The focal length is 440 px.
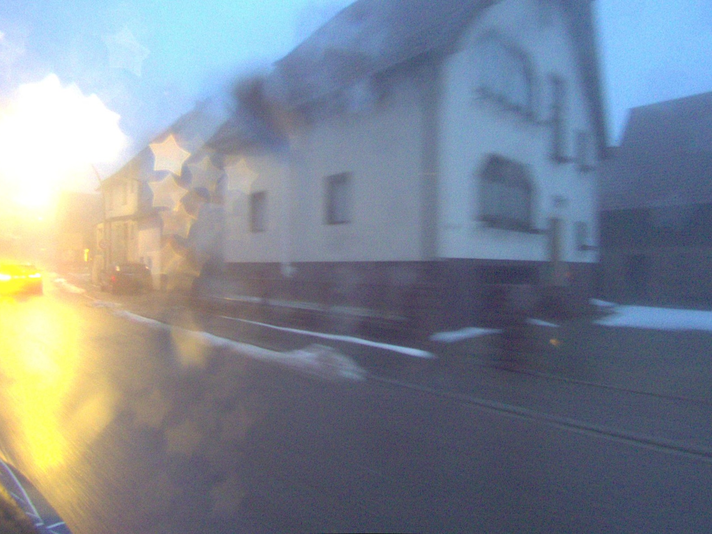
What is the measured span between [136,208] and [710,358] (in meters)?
26.8

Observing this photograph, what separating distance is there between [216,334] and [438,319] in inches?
193

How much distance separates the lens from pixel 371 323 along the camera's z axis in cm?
806

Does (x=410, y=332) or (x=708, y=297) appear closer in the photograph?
(x=410, y=332)

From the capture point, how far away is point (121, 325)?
39.4ft

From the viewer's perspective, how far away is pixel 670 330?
9.90 meters

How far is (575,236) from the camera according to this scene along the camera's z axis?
44.9ft

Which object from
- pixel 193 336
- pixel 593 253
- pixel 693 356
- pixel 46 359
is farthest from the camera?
pixel 593 253

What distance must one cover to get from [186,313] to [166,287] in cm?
860

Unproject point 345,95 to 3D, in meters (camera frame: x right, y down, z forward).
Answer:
(-0.03, -0.45, 1.19)

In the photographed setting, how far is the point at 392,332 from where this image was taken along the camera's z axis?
25.4ft

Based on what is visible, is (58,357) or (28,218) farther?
(58,357)

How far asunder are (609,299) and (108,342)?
1768 cm

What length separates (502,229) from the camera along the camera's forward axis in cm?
1047

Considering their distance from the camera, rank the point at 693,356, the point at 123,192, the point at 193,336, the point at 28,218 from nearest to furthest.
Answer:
the point at 28,218
the point at 693,356
the point at 193,336
the point at 123,192

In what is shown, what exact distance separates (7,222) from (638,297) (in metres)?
19.8

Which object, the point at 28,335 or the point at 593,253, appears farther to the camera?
the point at 593,253

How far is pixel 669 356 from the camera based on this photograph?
7.13 meters

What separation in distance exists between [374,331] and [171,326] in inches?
226

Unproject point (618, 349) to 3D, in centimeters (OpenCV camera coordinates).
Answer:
(474, 145, 784)

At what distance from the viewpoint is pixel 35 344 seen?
9.19m

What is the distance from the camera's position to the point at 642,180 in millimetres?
17452

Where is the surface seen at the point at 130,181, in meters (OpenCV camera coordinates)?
(-13.51, -4.97, 27.12)
